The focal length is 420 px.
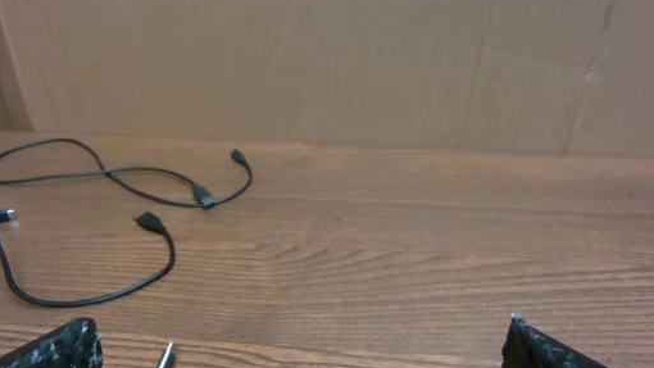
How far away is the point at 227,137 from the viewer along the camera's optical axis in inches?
24.98

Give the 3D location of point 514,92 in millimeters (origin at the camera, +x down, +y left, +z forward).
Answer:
(-124, -256, 584)

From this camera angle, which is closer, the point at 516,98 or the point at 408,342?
the point at 408,342

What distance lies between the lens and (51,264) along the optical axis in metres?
0.365

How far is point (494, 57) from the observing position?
1.853 feet

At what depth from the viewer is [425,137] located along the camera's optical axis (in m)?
0.619

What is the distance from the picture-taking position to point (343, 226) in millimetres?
435

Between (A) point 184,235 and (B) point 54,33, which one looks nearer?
(A) point 184,235

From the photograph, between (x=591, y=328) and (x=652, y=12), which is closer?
(x=591, y=328)

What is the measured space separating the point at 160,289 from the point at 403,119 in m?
0.406

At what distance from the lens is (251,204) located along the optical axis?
46.9 centimetres

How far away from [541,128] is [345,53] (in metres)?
0.298

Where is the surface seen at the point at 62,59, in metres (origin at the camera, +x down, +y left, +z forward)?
(-0.182, 0.388, 0.593)

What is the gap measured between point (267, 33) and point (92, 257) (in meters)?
0.357

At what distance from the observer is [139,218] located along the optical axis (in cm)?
42.5

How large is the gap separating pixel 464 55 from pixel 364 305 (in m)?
0.384

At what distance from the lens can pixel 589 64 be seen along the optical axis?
56.3cm
